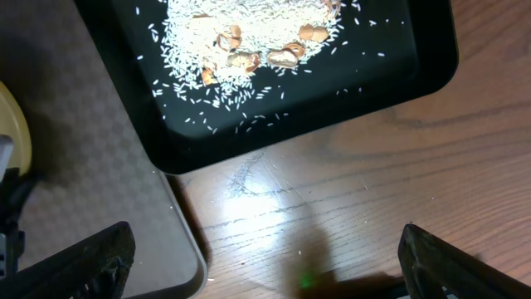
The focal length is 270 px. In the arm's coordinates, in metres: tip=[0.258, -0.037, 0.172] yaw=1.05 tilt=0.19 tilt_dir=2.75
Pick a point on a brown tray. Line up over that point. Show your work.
Brown tray: pixel (91, 183)
Going straight down, the gripper lands at: (268, 147)
Offset right in the picture ≈ -0.195 m
Offset up in the picture ≈ -0.052 m
Picture right, in the arm's axes = (cos(yaw), sin(yaw)) = (cos(1.05), sin(1.05)) = (0.498, 0.867)
Picture up, in the arm's axes = (-sin(yaw), cos(yaw)) = (-0.867, 0.498)
Move = offset right * picture right + offset up * picture up = -0.195 * (0.498, 0.867) + (-0.052) * (-0.867, 0.498) = (-0.052, -0.195) m
Target = tip + move = (0.258, -0.037) + (-0.052, -0.195) = (0.206, -0.232) m
Length of the move = sqrt((-0.052)^2 + (-0.195)^2) = 0.202 m
Already lined up (within 0.02 m)? 0.202 >= 0.02, so no
